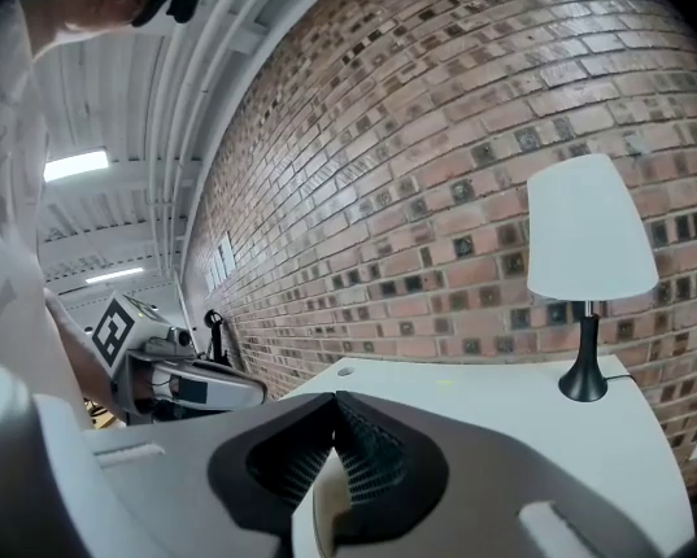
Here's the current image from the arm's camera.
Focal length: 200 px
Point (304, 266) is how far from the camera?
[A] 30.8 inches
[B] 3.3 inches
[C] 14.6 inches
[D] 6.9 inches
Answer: A
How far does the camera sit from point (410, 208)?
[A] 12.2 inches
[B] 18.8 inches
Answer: B
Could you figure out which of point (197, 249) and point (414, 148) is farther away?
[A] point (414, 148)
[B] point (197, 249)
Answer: B
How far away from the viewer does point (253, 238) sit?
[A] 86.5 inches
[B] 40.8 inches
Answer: B
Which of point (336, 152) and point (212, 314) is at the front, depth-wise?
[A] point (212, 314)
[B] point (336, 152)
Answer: B
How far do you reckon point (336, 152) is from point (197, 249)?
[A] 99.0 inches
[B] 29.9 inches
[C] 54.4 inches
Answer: A
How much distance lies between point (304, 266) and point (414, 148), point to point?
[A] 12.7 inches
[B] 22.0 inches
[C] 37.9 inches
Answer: B
